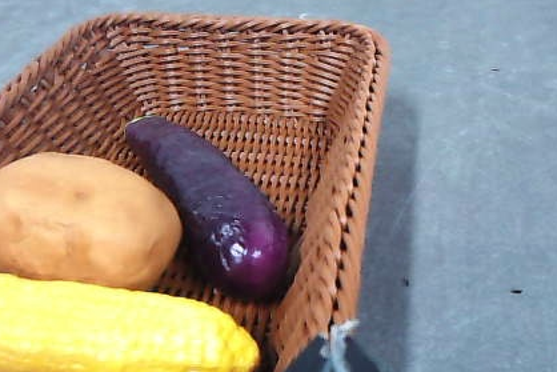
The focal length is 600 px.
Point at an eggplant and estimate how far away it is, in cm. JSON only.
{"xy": [236, 234], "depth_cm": 24.5}
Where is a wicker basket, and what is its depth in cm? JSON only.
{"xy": [285, 94], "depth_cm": 38.3}
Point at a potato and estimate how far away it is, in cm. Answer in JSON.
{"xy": [55, 216], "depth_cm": 22.4}
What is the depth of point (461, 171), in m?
0.363
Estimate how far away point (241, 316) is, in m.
0.264
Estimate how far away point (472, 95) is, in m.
0.433
